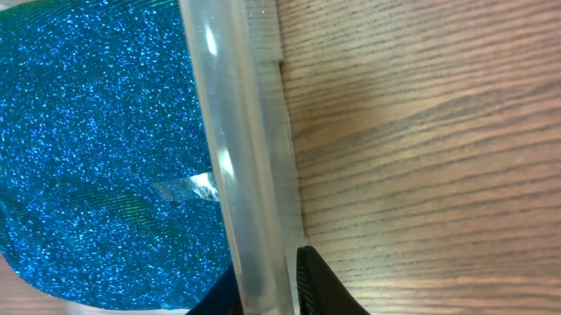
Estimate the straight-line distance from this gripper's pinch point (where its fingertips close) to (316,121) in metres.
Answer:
0.110

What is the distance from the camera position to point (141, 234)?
0.594ft

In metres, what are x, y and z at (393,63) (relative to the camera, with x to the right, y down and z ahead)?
(0.068, -0.055, 0.168)

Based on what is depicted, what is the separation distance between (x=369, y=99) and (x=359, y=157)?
38mm

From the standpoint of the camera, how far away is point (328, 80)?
0.178 metres

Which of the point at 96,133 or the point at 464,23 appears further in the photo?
the point at 96,133

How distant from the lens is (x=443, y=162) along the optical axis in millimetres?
175

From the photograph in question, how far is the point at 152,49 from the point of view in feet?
0.561

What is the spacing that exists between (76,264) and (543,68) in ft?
1.023

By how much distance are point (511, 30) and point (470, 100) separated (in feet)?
0.131

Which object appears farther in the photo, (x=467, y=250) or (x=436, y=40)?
(x=467, y=250)

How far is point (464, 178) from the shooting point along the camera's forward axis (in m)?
0.174

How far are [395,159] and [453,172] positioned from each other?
3.5 cm

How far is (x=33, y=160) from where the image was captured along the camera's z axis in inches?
7.37

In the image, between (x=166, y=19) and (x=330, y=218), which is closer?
(x=166, y=19)

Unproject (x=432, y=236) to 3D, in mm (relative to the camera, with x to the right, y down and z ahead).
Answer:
(102, 53, 187)

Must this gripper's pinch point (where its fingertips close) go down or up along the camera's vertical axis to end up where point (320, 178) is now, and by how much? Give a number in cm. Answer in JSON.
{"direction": "up", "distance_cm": 2.0}

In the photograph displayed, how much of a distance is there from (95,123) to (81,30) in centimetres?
5.8

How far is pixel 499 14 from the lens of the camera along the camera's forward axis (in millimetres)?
151

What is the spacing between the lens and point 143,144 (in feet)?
0.589

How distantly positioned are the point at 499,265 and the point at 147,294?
232 millimetres

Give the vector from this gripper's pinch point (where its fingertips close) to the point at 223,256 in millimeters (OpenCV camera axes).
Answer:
(-32, 25, 74)

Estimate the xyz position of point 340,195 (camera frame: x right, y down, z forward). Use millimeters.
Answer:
(43, 27, 194)

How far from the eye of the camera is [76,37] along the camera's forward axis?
176 mm

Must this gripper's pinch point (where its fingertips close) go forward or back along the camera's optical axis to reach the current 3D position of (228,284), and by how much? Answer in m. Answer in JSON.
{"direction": "back", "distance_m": 0.030}
